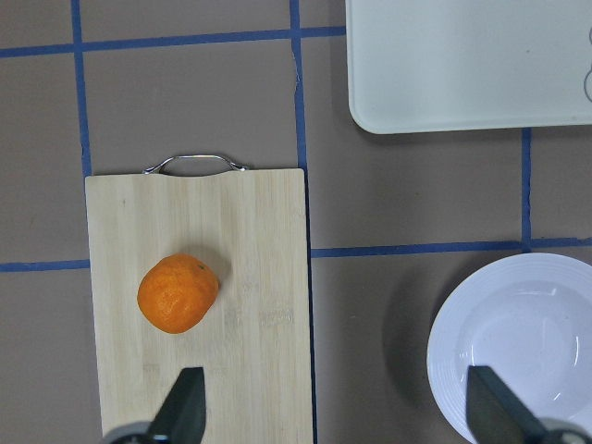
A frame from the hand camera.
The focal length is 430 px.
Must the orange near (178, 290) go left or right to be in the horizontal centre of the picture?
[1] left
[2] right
2
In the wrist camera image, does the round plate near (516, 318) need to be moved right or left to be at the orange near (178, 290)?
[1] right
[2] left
2
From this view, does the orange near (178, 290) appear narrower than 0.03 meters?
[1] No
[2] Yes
1
